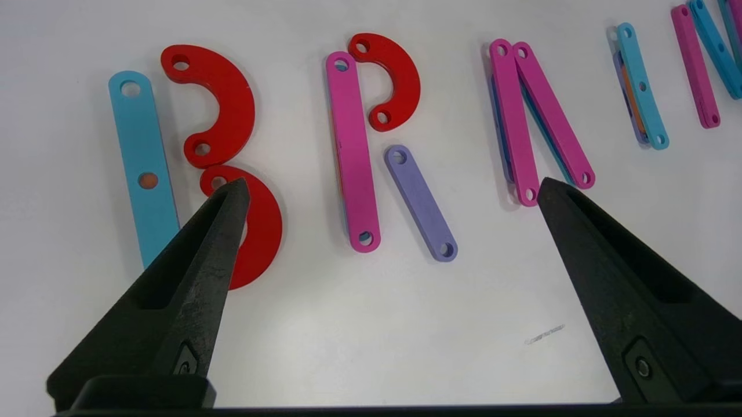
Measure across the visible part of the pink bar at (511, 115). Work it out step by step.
Physical size ~ 13.0 cm
Edge pixels: (497, 39), (529, 206)
Apparent size = sqrt((529 - 497)**2 + (206 - 39)**2) = 170 px
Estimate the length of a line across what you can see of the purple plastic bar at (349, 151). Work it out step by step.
Physical size ~ 2.0 cm
Edge pixels: (337, 154), (368, 149)
Apparent size = sqrt((368 - 337)**2 + (154 - 149)**2) = 31 px
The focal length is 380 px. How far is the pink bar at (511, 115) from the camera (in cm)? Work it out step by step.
Depth = focal length * physical size / apparent size = 380 * 13.0 / 170 = 29.1 cm
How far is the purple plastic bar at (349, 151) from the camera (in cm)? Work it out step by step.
Depth = focal length * physical size / apparent size = 380 * 2.0 / 31 = 24.5 cm
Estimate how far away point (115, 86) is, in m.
0.196
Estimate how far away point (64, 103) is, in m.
0.199
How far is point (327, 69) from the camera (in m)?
0.239
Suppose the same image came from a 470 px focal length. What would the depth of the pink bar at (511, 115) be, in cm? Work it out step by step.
Depth = focal length * physical size / apparent size = 470 * 13.0 / 170 = 35.9 cm
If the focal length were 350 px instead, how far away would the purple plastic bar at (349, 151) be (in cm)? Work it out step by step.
Depth = focal length * physical size / apparent size = 350 * 2.0 / 31 = 22.6 cm
